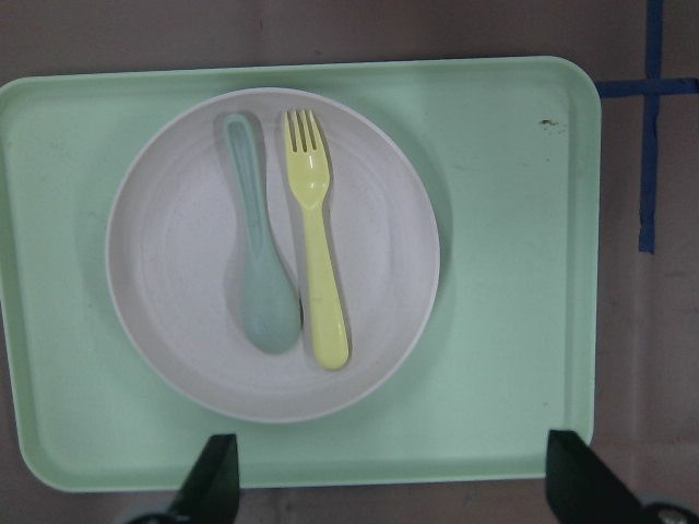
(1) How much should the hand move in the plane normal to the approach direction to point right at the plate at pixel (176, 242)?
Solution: 123 millimetres to the left and 54 millimetres up
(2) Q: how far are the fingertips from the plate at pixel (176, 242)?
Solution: 211 millimetres
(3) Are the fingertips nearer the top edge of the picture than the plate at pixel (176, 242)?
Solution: no
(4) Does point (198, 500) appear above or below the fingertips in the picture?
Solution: below
